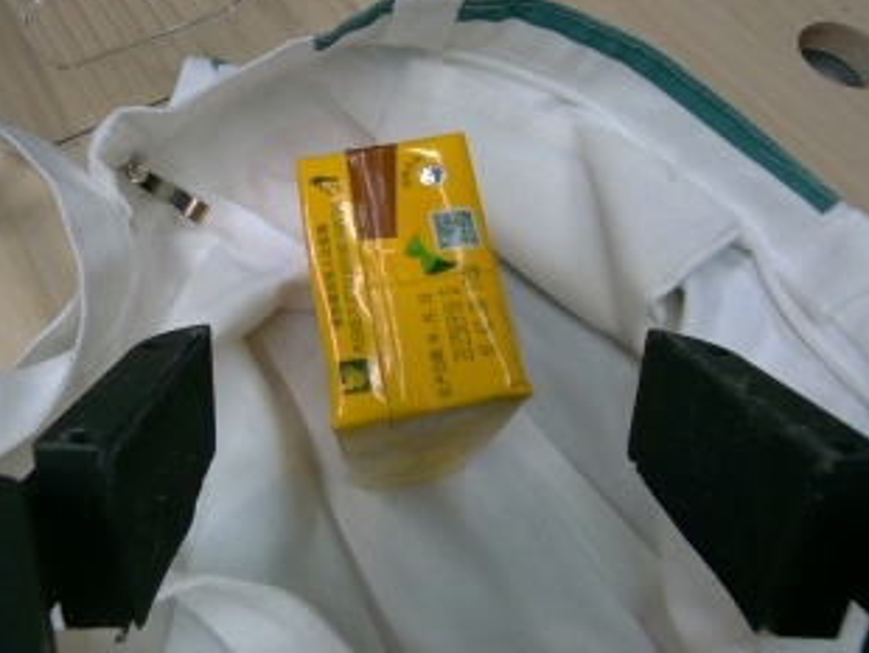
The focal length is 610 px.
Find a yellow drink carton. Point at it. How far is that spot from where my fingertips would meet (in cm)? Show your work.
Where the fingertips would meet: at (411, 352), depth ≈ 11.2 cm
Yellow drink carton: at (410, 295), depth ≈ 12.7 cm
Forward = object depth - fingertip depth = 12.7 - 11.2 = 1.5 cm
Right of the fingertips ≈ 0.1 cm
Down from the fingertips ≈ -1.1 cm
Distance = √(forward² + right² + down²) = √(1.5² + 0.1² + (-1.1)²) = 1.9 cm
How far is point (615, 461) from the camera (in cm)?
22.2
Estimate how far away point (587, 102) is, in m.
0.236
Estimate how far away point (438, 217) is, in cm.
13.3
